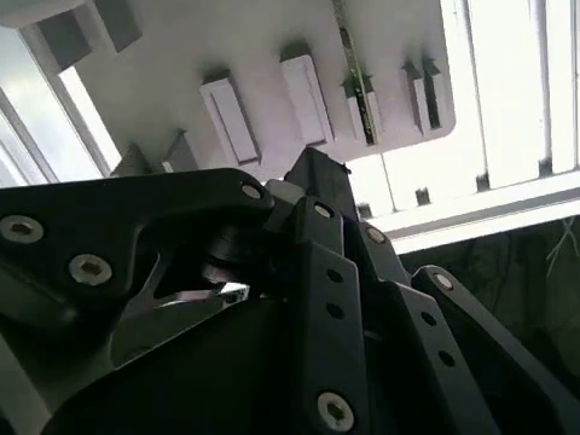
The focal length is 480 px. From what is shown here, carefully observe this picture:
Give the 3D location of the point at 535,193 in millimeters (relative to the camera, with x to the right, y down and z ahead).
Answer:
(165, -16, 319)

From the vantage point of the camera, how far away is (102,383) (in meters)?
0.063

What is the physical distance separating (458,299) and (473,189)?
22.1 cm

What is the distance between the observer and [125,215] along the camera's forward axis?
8.7cm

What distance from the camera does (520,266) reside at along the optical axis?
1.365 m

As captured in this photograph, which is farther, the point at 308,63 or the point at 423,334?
the point at 308,63

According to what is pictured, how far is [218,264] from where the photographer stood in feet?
0.367

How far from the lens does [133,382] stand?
65 mm

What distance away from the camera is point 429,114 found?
26.5 centimetres

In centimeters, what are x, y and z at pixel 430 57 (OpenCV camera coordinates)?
(7.9, -9.0, 26.5)

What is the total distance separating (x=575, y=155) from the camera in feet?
0.995

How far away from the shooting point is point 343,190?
149 millimetres

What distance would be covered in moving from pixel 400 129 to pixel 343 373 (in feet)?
0.776

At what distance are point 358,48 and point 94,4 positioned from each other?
13.7cm

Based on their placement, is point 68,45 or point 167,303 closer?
point 167,303

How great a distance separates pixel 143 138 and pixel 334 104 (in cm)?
12.1

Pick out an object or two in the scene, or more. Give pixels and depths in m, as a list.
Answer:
- tray (241,12): 0.254 m
- ram (353,67): 0.267 m

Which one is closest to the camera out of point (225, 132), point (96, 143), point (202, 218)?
point (202, 218)
